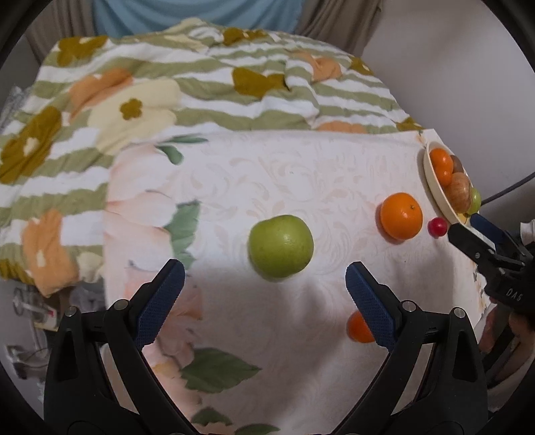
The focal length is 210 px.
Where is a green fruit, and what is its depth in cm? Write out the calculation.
Pixel: (281, 242)
Opposite edges: (249, 257), (312, 236)
Span in pixels = √((312 − 249)² + (257 − 236)²) = 66 px
True span ≈ 5.0 cm
Depth = focal length × true span ÷ span in pixels = 210 × 5.0 ÷ 66 = 15.9 cm
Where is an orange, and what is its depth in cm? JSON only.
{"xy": [402, 216], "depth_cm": 19.1}
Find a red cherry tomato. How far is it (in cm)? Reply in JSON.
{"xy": [437, 227], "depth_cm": 22.8}
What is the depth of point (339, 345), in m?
0.16
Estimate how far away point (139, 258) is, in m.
0.16
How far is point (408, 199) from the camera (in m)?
0.20
